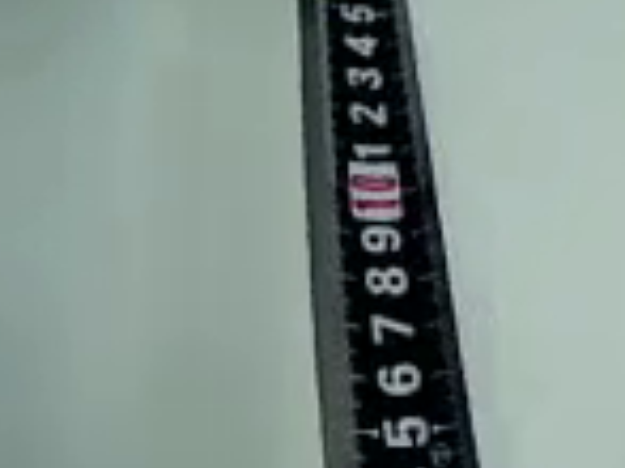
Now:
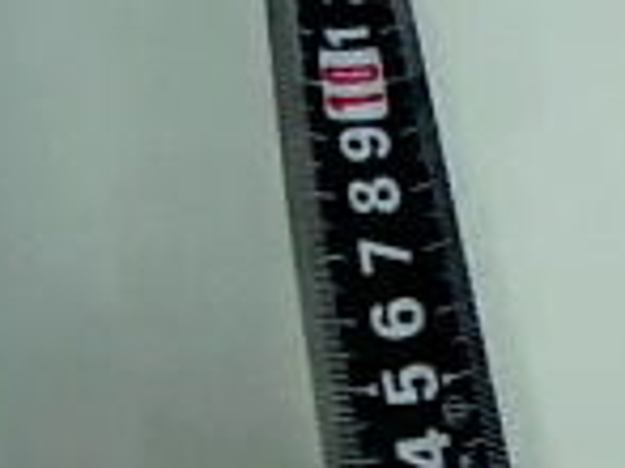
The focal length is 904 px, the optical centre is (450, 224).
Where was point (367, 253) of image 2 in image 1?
[378, 325]
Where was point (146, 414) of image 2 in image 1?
[163, 444]
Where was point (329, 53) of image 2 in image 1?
[356, 164]
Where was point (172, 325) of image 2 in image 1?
[193, 372]
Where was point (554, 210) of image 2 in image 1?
[524, 308]
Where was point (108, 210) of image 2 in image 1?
[147, 272]
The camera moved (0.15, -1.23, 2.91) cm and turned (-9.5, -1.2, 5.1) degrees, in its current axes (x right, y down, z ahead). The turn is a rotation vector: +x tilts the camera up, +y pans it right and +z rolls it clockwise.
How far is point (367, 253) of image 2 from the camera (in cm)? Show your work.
Same point in image 1: (378, 325)
Lens distortion: small
Corrected for the turn = (378, 325) rotated by (9.5, 1.2, -5.1) degrees = (400, 180)
Disparity in y = 180 - 253 = -73 px
Pixels from centre = 180 - 224 = -44 px
Depth = (focal length * move down - pixels from centre * move ahead) / disparity = (904 * (-1.23) - (-44) * 2.91) / (-73) = (-1111.92 - (-128.04)) / (-73) = -983.88 / (-73) = 13.5 cm
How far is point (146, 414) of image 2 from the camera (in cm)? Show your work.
Same point in image 1: (163, 444)
Lens distortion: too large to triangulate
Estimated depth ~ 14.1 cm
